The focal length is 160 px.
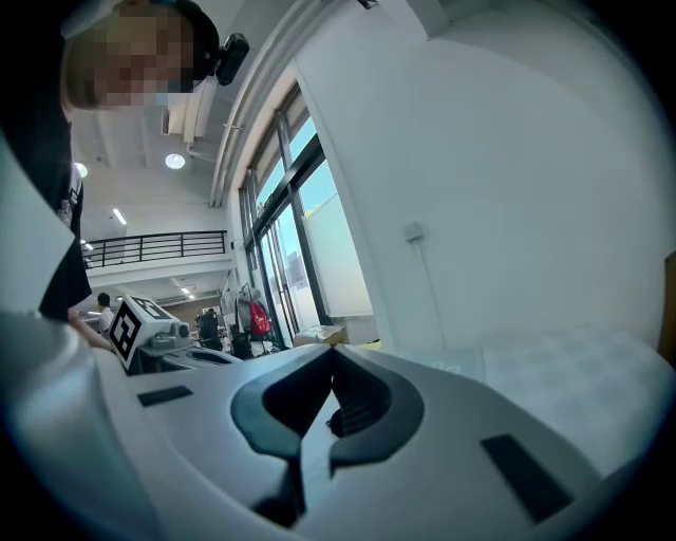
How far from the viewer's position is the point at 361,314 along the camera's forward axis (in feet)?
4.777

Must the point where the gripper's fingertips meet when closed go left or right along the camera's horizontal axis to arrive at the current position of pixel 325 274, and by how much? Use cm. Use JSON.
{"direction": "left", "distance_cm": 11.6}

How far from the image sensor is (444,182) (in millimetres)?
617

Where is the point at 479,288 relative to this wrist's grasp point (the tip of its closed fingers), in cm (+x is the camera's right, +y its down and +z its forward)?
(63.1, 4.4, 45.6)

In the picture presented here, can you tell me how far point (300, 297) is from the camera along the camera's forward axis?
2153 mm

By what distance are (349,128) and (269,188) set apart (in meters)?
2.315

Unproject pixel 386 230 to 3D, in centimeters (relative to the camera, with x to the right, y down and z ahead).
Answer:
(27.5, -20.3, 86.4)

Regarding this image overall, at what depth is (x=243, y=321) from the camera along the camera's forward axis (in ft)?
8.535

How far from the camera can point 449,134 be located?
0.543 m

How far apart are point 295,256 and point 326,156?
133.5cm

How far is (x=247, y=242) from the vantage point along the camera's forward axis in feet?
11.159

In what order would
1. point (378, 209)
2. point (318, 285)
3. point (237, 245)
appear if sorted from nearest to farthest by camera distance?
point (378, 209) → point (318, 285) → point (237, 245)

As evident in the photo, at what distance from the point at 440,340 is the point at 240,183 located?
5.009m

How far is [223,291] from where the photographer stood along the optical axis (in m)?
4.652

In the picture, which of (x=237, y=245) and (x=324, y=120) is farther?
(x=237, y=245)

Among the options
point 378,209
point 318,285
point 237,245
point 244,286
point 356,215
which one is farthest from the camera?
point 237,245

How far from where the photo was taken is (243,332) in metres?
2.635

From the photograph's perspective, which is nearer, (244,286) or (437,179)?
(437,179)

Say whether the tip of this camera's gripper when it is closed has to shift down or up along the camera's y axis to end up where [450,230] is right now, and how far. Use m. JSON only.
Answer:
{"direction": "up", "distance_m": 0.219}

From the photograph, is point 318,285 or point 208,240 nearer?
point 318,285

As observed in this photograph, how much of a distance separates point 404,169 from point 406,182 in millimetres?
75

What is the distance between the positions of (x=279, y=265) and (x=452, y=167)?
7.813 ft

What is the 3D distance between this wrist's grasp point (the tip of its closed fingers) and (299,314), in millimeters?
2296

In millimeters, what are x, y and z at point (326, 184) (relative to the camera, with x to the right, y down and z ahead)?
(-109, -885, 1598)

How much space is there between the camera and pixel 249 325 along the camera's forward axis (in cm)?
255.7

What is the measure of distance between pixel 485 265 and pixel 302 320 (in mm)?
2161

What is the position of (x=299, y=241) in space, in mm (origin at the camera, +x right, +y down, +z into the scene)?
(-459, -311, 1903)
